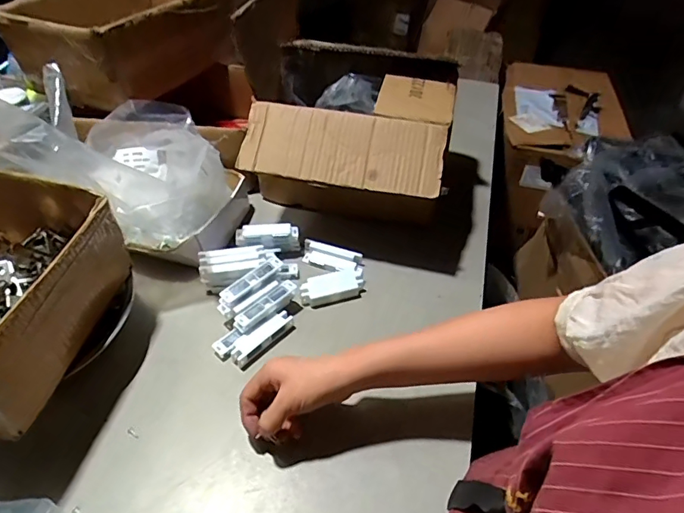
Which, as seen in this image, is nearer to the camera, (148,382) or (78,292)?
(78,292)

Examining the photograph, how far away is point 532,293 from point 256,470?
921 millimetres

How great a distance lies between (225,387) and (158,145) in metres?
0.364

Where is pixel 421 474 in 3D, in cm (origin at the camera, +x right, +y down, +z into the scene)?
(8.4, 23.3, 51.0)

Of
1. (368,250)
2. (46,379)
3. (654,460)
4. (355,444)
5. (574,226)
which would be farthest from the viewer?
(574,226)

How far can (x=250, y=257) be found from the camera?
26.59 inches

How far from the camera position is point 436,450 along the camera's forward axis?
1.749ft

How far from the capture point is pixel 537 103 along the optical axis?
1.324 m

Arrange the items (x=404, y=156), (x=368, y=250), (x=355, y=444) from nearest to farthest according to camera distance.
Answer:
(x=355, y=444)
(x=404, y=156)
(x=368, y=250)

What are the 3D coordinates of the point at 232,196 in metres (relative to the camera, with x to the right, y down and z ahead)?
(-0.178, -0.098, 0.767)

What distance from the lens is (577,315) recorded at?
15.97 inches

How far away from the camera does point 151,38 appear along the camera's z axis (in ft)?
2.483

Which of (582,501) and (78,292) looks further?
(78,292)

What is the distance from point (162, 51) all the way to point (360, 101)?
34.2cm

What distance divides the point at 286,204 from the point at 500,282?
21.36 inches

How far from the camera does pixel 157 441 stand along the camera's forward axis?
53.5 cm

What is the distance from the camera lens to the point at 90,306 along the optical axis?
53.8 centimetres

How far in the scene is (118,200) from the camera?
1.887ft

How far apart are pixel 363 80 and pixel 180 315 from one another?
44.1 centimetres

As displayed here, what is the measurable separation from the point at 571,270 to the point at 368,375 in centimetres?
59.4

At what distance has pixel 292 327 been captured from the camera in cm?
65.1

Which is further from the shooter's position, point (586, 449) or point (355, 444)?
point (355, 444)

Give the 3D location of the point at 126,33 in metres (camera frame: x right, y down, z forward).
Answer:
(-0.320, -0.331, 0.700)
